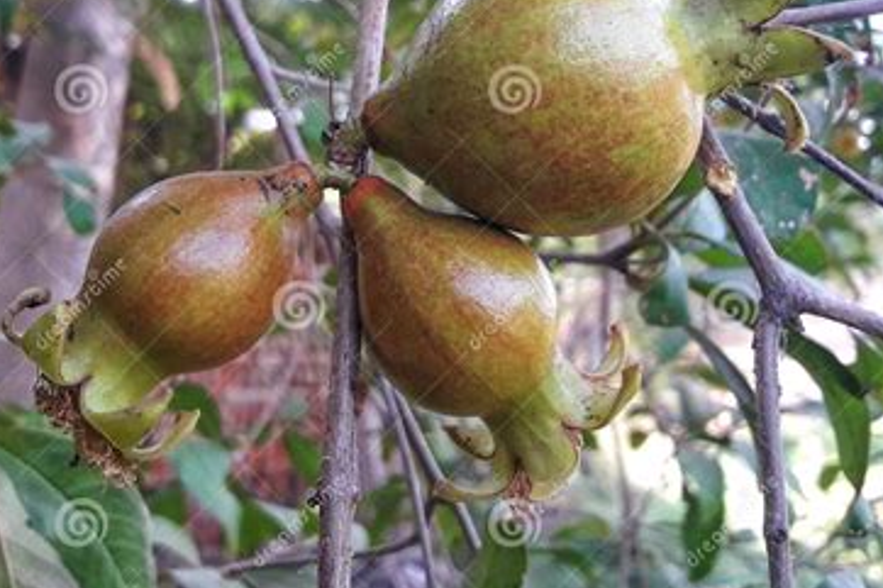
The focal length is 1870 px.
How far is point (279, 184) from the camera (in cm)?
33.6
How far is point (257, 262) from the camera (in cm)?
33.1
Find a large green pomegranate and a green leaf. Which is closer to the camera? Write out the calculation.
Large green pomegranate: at (581, 81), depth: about 31.4 cm
Green leaf: at (79, 516), depth: about 41.8 cm
Depths: 31.4 < 41.8
Closer to the camera: large green pomegranate
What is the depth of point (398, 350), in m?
0.323
